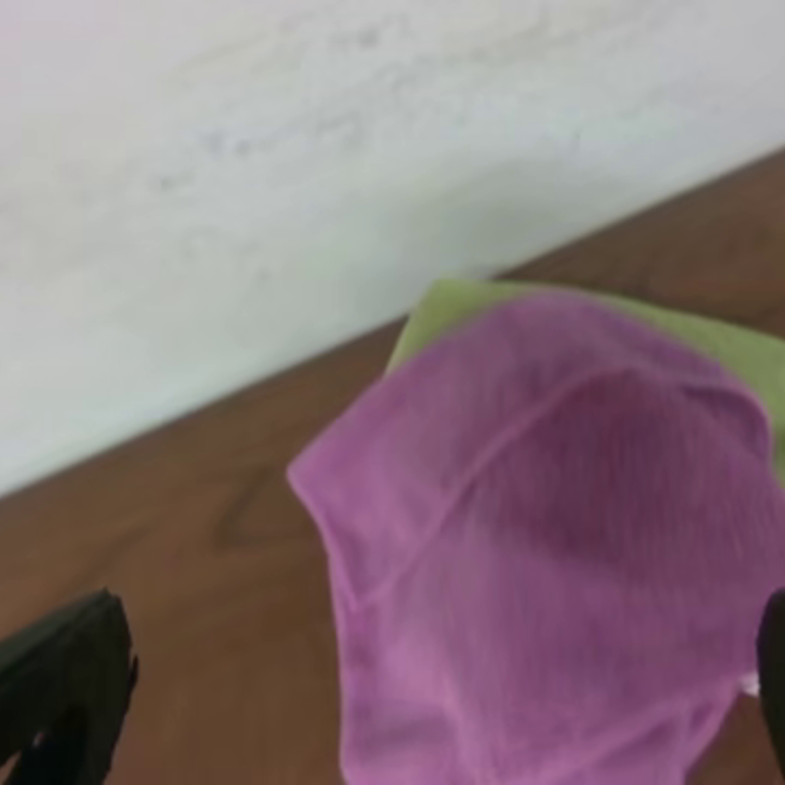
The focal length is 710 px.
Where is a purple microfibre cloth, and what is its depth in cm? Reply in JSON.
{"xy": [568, 535], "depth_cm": 27.0}
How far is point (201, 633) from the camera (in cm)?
36.8
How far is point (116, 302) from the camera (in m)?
0.40
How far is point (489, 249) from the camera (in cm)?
46.5
